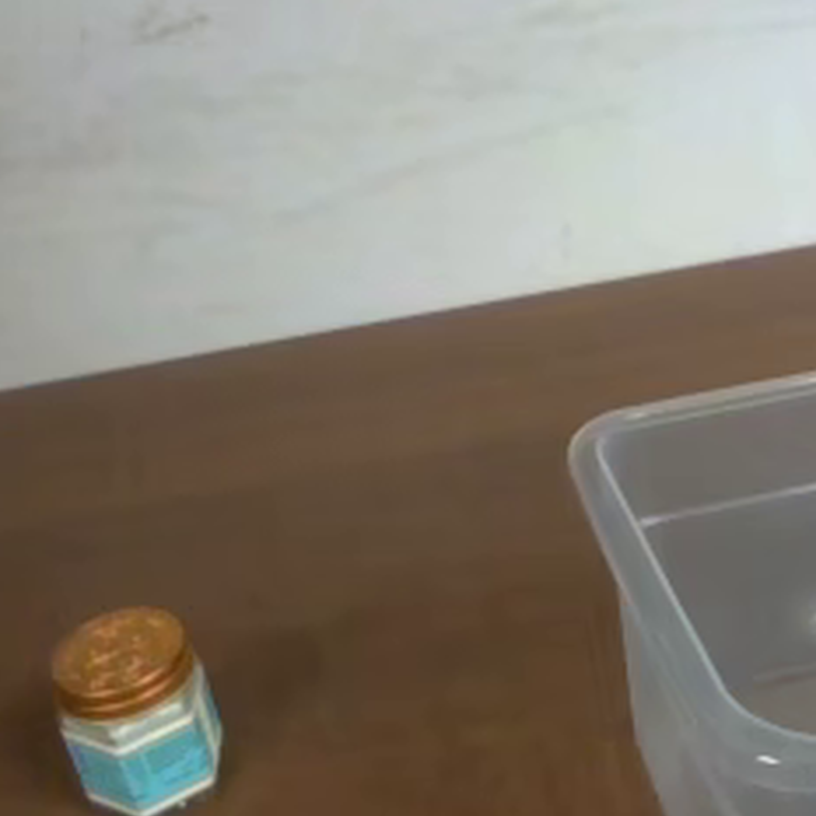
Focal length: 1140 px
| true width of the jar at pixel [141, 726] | 4.2 cm |
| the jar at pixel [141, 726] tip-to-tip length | 5.9 cm |
